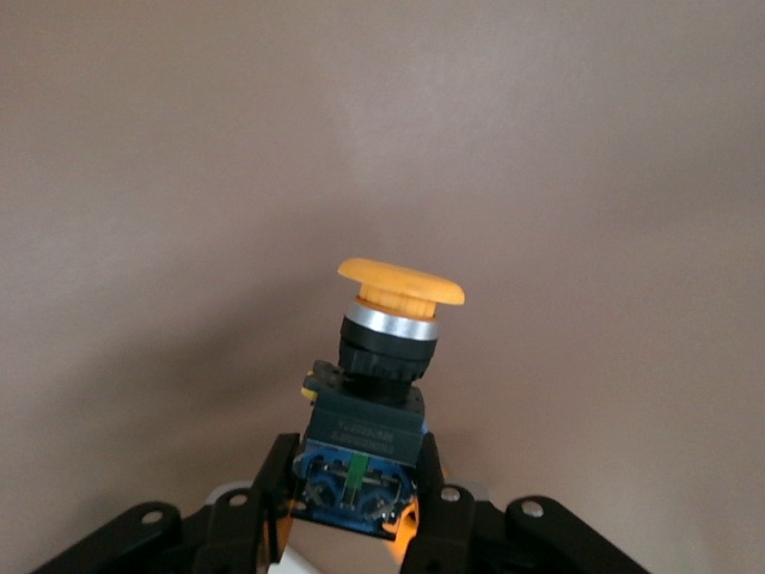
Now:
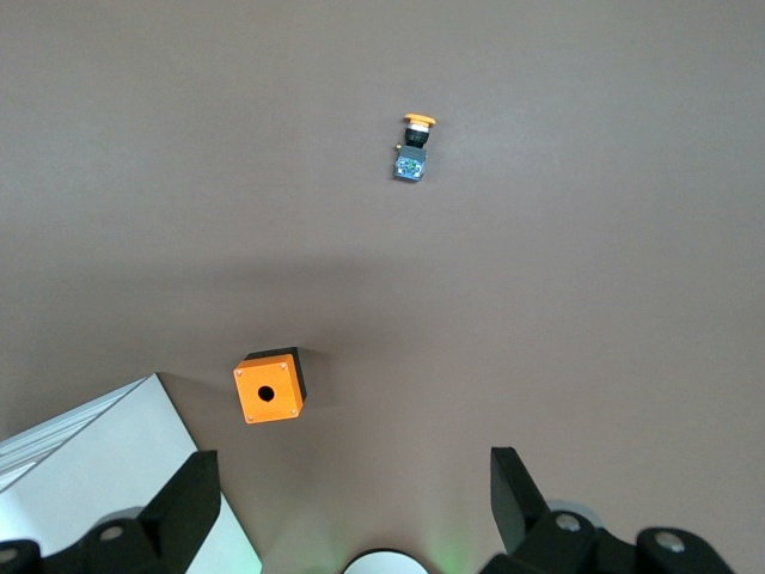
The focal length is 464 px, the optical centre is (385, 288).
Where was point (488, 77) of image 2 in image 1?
out of view
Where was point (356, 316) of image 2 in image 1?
[495, 370]
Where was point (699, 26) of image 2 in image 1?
out of view
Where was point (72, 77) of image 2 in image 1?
[8, 184]
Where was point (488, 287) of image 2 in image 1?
[661, 275]
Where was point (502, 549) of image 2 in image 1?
on the gripper
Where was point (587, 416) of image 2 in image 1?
out of view
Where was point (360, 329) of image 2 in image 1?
[504, 385]
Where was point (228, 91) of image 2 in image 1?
[229, 129]
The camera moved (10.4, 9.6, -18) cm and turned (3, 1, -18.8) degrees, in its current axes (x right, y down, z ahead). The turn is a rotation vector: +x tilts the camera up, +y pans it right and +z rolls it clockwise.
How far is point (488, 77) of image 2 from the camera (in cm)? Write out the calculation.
Match in image 1: out of view, so can't triangulate
Depth ~ 56.9 cm
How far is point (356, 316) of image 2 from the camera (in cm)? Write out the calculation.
Match in image 1: (495, 370)
Lens distortion: small
With the camera's turn undone = (495, 370) rotated by (-3, -1, 18.8) degrees = (451, 425)
Shift in y = 425 - 316 = 109 px
Pixels from centre = 425 - 288 = 137 px
Depth = (focal length * move down - pixels from centre * move ahead) / shift = (464 * 9.6 - 137 * (-18)) / 109 = (4454.4 - (-2466)) / 109 = 6920.4 / 109 = 63.5 cm
